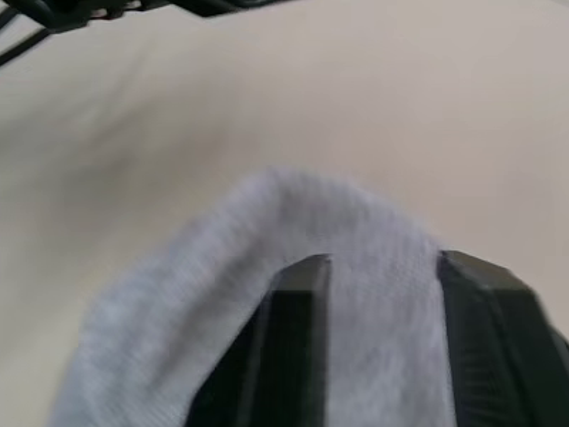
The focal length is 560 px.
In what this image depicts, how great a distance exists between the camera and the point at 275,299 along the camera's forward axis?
77 millimetres

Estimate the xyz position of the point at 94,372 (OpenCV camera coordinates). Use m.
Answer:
(-0.056, 0.048, 0.172)

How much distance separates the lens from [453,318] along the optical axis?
0.09 meters

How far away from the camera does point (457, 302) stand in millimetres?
84

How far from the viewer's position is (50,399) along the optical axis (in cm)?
17.2

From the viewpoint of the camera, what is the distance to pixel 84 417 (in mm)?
164

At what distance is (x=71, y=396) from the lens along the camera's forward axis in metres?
0.17

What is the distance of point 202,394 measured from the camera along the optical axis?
0.219 feet

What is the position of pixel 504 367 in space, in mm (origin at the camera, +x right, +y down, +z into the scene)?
(26, 18, 62)

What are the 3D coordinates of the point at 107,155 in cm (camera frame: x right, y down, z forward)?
(-8.4, -2.7, 28.0)

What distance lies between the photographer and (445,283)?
9.0cm

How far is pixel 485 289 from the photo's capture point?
0.07 meters
